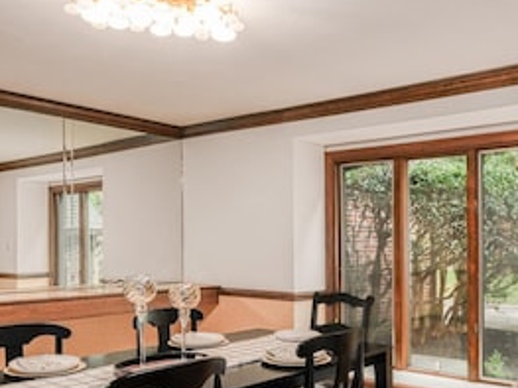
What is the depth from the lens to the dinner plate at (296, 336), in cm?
338.1
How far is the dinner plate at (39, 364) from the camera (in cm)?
259.0
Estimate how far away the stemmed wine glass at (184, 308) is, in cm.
281.4
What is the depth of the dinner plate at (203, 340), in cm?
313.7
